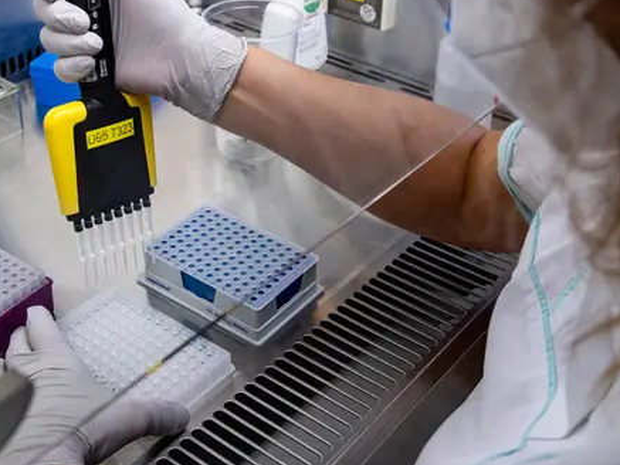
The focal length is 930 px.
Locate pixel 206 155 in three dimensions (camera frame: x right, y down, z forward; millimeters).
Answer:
(-121, -91, 1076)

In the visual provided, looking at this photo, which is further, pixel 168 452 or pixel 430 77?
pixel 430 77

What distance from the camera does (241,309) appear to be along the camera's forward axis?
0.91 m

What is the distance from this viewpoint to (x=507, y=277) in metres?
1.07

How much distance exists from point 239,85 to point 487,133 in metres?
0.29

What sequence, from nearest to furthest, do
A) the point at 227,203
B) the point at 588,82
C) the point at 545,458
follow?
the point at 588,82 < the point at 545,458 < the point at 227,203

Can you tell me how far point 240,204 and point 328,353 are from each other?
0.20 metres

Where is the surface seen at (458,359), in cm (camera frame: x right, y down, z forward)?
(15, 13, 98)

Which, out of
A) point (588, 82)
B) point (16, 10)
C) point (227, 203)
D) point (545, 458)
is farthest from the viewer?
point (16, 10)

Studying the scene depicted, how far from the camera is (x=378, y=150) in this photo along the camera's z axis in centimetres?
105

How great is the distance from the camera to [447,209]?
1063 mm

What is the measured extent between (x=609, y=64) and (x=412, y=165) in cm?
51

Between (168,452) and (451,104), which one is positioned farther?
(451,104)

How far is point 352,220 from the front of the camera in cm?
102

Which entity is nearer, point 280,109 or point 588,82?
point 588,82

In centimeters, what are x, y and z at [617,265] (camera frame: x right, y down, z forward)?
(21, 2, 65)

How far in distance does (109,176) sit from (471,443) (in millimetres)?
416

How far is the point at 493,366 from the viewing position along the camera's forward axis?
852 millimetres

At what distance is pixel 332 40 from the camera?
1.32m

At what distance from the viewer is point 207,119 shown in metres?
1.10

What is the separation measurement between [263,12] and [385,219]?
388 millimetres

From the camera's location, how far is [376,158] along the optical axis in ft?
3.41

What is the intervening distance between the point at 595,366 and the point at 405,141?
416 mm
